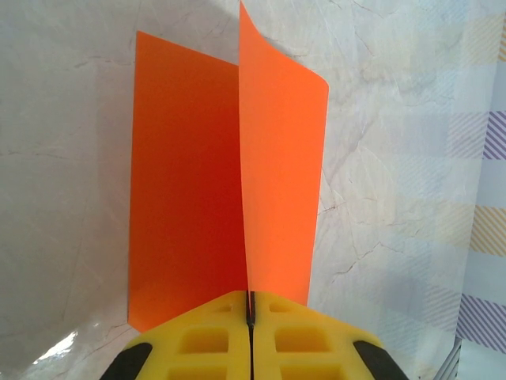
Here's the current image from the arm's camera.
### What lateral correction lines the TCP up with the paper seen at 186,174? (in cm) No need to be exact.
2 cm to the left.

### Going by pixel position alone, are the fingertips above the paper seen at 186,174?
No.

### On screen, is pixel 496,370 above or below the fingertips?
Below.

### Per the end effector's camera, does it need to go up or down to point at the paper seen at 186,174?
Up.

